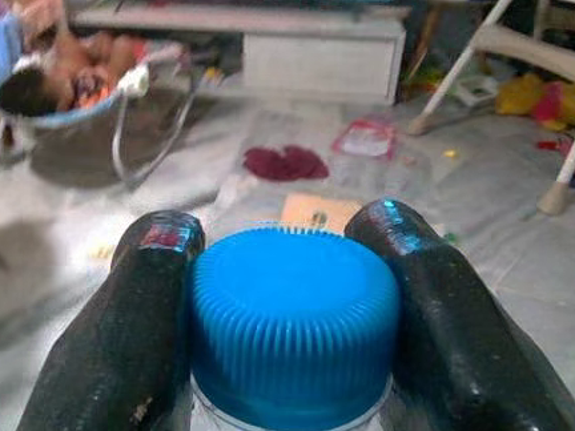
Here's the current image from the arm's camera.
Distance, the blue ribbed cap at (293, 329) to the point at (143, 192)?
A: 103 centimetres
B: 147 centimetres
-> B
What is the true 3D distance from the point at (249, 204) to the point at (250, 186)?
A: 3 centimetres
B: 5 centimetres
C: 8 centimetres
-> C
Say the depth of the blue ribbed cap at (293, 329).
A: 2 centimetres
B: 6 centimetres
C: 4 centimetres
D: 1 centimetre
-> B
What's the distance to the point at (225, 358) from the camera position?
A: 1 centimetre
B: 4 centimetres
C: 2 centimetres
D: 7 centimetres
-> D
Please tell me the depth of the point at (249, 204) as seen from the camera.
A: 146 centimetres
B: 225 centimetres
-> A
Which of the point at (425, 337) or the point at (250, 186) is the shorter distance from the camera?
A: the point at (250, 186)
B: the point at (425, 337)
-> B
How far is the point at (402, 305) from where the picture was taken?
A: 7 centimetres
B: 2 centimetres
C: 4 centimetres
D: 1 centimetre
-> A
